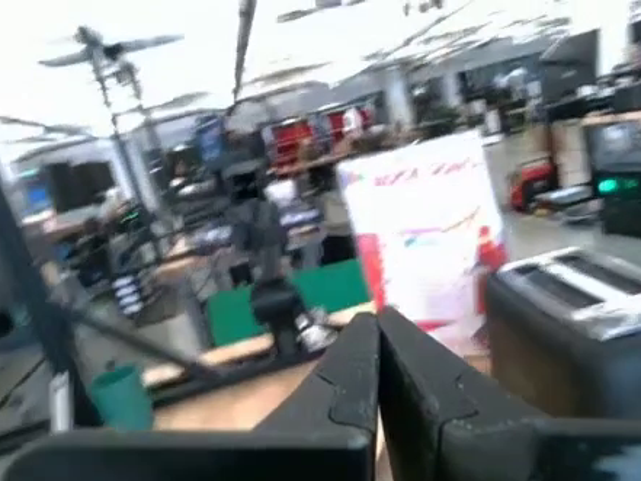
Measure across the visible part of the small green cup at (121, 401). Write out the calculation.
Physical span ≈ 7.4 cm
Opposite edges: (99, 410), (145, 393)
Span in the image = sqrt((145 - 99)^2 + (410 - 393)^2) = 49 px
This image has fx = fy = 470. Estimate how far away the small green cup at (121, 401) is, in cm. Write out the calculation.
Depth = focal length * physical span / span in the image = 470 * 7.4 / 49 = 71.0 cm
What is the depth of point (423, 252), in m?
0.669
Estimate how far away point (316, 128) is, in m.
4.816
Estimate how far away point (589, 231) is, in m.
3.551
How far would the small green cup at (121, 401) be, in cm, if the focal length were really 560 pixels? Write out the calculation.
Depth = focal length * physical span / span in the image = 560 * 7.4 / 49 = 84.6 cm
